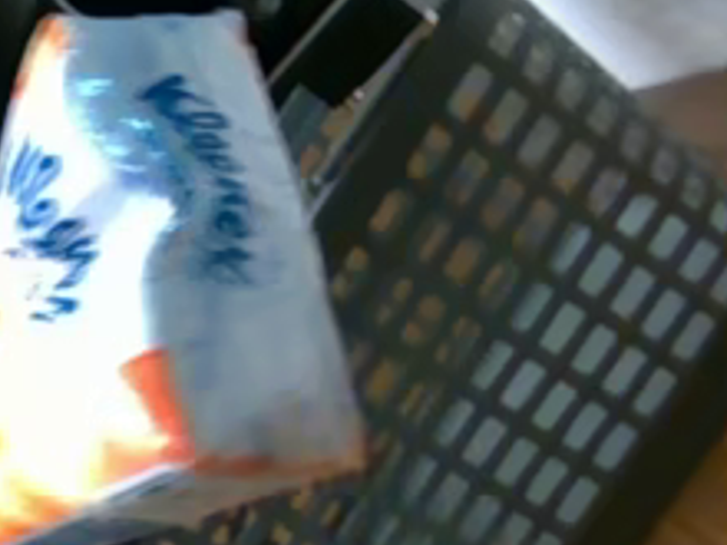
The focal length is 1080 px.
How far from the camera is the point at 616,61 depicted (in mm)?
1013

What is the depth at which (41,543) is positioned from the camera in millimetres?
115

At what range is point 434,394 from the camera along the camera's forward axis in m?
0.590

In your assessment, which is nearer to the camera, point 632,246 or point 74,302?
point 74,302

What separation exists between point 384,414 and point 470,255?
3.66 inches

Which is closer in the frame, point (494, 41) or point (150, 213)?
point (150, 213)

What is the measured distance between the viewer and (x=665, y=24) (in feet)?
2.999

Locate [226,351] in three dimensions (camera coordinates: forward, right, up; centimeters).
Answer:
(10.1, -1.3, -0.7)

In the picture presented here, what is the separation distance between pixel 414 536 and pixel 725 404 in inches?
7.42

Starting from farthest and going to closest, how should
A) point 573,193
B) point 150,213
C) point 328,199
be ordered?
point 573,193, point 328,199, point 150,213

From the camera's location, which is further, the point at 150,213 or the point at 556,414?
the point at 556,414

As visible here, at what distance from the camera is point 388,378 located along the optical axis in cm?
58.0

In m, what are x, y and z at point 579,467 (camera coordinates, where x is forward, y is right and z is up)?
(0.627, 0.113, -0.107)

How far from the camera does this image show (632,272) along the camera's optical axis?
2.042 feet

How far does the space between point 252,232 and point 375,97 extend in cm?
45.6

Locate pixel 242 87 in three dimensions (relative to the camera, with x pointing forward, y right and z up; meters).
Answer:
(0.118, -0.013, 0.020)

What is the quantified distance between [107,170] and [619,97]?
0.541m

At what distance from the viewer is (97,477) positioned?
101mm

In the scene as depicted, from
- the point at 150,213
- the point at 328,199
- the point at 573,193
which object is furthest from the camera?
the point at 573,193

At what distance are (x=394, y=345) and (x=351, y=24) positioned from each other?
1.315 ft

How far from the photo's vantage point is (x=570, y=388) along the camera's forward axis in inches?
24.33

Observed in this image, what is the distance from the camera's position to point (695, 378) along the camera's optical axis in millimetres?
646
